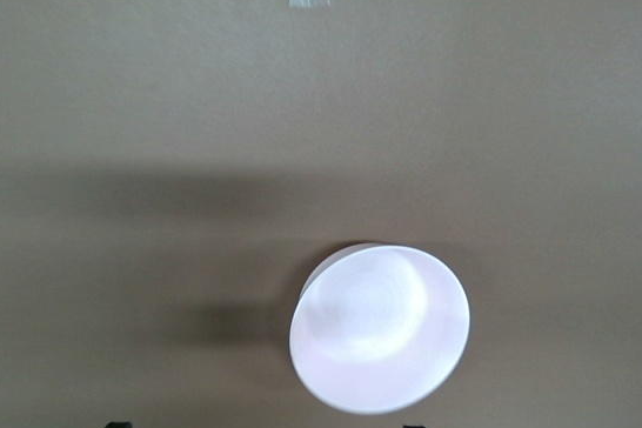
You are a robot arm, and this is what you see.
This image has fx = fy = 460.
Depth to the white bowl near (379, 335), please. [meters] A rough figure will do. From the lens, the white bowl near (379, 335) is about 0.34m away.
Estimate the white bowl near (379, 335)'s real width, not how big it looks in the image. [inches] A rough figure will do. The physical width of the white bowl near (379, 335) comes out to 5in.
